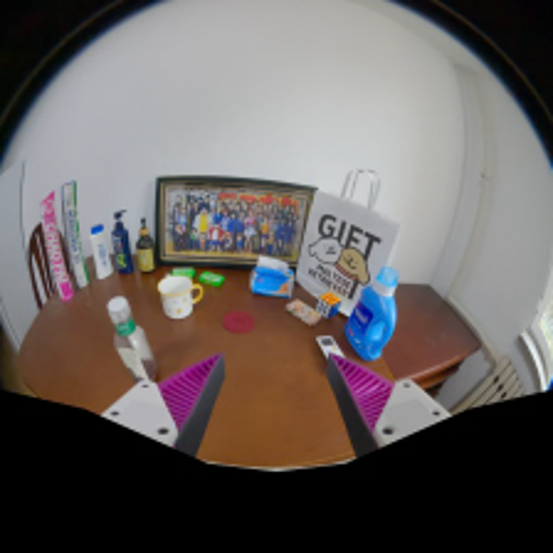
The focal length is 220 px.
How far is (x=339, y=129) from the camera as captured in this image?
70.5 cm

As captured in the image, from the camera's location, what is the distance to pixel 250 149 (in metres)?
0.709

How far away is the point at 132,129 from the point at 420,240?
154.4 cm

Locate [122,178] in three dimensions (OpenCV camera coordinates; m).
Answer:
(-0.638, -0.395, 0.638)

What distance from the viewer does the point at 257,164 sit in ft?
2.445

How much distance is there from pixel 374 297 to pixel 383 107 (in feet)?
2.843

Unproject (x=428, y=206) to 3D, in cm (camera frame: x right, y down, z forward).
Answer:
(84.0, -38.6, 93.8)

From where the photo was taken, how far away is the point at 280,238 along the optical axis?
825mm

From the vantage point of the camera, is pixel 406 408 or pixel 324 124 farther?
pixel 324 124

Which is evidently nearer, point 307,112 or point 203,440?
point 203,440

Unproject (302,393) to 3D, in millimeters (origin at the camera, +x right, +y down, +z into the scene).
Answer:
(53, 256, 414)

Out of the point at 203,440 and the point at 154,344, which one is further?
the point at 154,344

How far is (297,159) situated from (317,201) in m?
0.246

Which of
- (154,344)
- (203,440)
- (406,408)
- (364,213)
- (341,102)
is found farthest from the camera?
(341,102)

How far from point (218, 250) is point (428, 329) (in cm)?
95.5

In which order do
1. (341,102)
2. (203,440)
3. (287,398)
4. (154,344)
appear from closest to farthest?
(203,440) < (287,398) < (154,344) < (341,102)

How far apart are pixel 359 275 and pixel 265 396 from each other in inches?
16.52

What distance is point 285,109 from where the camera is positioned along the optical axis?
2.105 feet

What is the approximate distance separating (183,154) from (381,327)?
0.880 meters

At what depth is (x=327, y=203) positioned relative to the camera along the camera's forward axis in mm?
631

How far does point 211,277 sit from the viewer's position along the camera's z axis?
714 millimetres

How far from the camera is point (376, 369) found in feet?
1.592

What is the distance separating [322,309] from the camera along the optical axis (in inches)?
25.78
